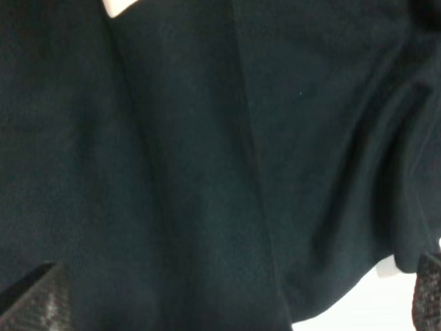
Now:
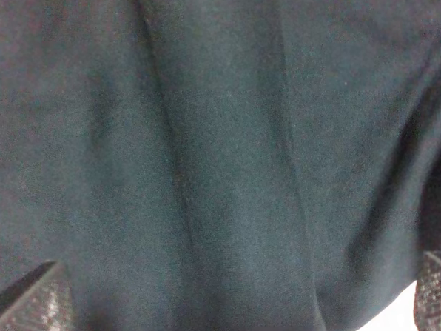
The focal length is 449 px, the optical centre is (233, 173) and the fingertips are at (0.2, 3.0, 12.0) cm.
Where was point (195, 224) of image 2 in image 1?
[171, 223]
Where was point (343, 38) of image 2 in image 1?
[297, 54]
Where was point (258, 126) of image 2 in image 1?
[218, 136]
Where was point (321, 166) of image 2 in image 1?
[284, 167]
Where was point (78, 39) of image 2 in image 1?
[63, 68]
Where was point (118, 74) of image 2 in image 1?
[100, 96]
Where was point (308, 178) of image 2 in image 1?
[272, 177]
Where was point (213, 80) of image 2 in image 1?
[177, 99]
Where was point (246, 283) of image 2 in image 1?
[218, 273]
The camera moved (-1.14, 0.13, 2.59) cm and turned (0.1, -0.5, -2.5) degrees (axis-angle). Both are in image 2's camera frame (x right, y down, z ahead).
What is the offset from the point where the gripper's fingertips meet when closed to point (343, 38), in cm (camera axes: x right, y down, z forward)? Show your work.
In image 1: (297, 54)
Lens distortion: small
Corrected for the turn = (297, 54) rotated by (-0.1, 0.5, 2.5) degrees = (306, 58)
Shift in x = 306 - 343 = -37 px
Pixels from centre = 306 - 233 = 73 px
Depth = (focal length · move right - pixels from centre · move ahead) / shift = (449 · (-1.14) - 73 · 2.59) / (-37) = (-511.86 - 189.07) / (-37) = -700.93 / (-37) = 18.9 cm
Right of the camera = (x - centre x) · depth / focal length = (343 - 233) · 18.9 / 449 = 4.6 cm
Down from the camera = (y - centre y) · depth / focal length = (38 - 173) · 18.9 / 449 = -5.7 cm
From the fingertips = (right, down, depth) - fingertips = (4.6, -5.7, 18.9) - (0.2, 3.0, 12.0) = (4.4, -8.7, 6.9) cm
Between the fingers? no
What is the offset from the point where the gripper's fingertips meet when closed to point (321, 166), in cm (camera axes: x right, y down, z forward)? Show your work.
In image 1: (284, 167)
Lens distortion: small
Corrected for the turn = (284, 167) rotated by (-0.1, 0.5, 2.5) degrees = (288, 170)
Shift in x = 288 - 321 = -33 px
Pixels from centre = 288 - 233 = 55 px
Depth = (focal length · move right - pixels from centre · move ahead) / shift = (449 · (-1.14) - 55 · 2.59) / (-33) = (-511.86 - 142.45) / (-33) = -654.31 / (-33) = 19.8 cm
Right of the camera = (x - centre x) · depth / focal length = (321 - 233) · 19.8 / 449 = 3.9 cm
Down from the camera = (y - centre y) · depth / focal length = (166 - 173) · 19.8 / 449 = -0.3 cm
From the fingertips = (right, down, depth) - fingertips = (3.9, -0.3, 19.8) - (0.2, 3.0, 12.0) = (3.7, -3.3, 7.8) cm
Between the fingers? no
